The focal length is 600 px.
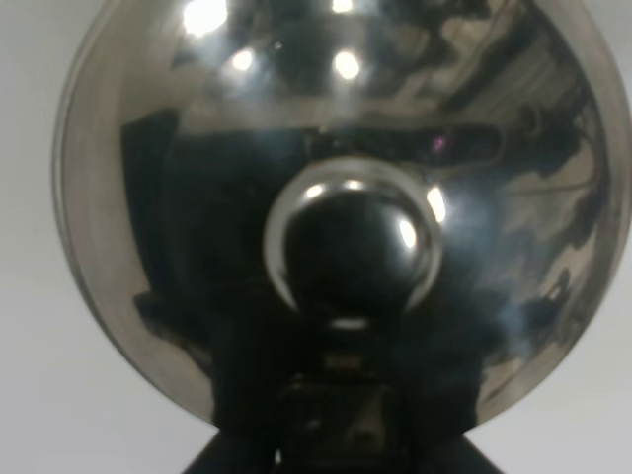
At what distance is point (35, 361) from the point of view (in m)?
0.29

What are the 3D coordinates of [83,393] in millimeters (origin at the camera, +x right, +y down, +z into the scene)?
(-113, 77, 296)

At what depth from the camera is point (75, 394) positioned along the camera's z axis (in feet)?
0.97

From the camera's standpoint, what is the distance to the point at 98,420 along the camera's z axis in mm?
300

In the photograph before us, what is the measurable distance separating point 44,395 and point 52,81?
0.490 ft

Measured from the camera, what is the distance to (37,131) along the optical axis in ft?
0.88

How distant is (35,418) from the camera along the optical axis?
0.980ft

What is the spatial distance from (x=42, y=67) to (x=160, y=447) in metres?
0.19

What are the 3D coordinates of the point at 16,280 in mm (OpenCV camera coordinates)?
(-135, 21, 275)

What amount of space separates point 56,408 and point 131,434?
39 millimetres

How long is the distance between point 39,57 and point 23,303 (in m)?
0.11

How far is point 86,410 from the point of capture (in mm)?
299

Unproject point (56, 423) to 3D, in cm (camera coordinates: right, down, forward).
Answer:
(-12.7, 9.3, 30.0)

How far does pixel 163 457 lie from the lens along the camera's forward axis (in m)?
0.31

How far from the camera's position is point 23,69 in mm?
265

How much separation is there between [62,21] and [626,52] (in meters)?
0.23

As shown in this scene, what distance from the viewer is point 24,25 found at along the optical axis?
26.6 centimetres

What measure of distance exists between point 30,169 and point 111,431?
0.13 meters
